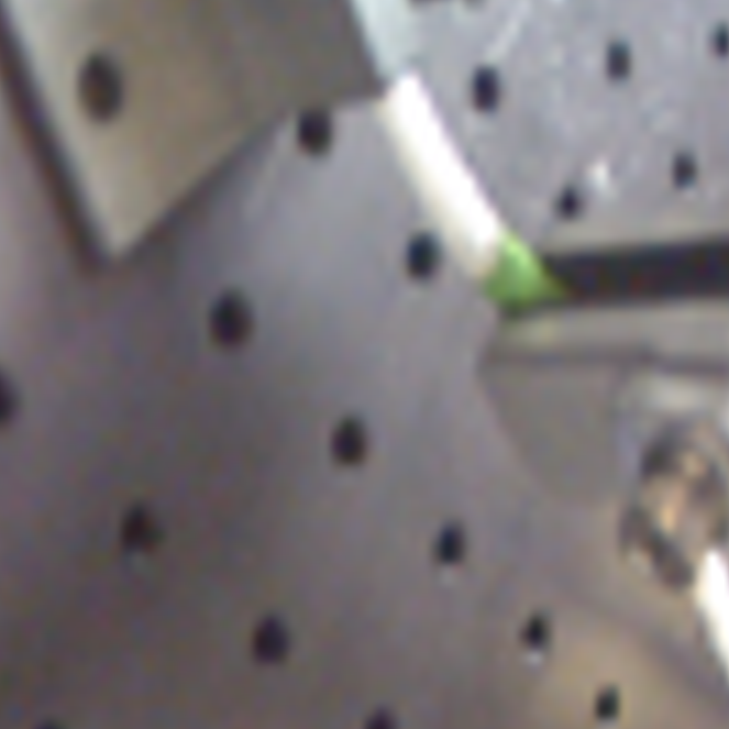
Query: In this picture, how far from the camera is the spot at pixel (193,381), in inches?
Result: 6.1
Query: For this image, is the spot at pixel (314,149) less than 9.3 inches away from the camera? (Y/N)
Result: Y.
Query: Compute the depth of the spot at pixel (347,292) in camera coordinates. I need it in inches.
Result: 6.7
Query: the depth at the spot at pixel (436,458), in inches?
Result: 7.2
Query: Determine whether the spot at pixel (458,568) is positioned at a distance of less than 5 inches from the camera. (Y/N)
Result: N.
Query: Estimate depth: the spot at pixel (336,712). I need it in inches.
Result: 6.8
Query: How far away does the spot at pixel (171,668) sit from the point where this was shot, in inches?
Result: 6.1
